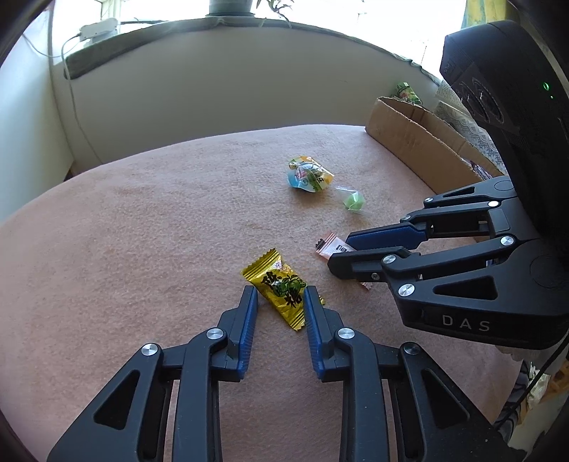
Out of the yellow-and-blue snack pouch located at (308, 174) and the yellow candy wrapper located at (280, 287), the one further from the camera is the yellow-and-blue snack pouch.
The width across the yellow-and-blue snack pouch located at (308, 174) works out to 41 millimetres.
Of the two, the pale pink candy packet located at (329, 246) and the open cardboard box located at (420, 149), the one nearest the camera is the pale pink candy packet.
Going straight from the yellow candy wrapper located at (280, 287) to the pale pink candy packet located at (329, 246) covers 48 millimetres.
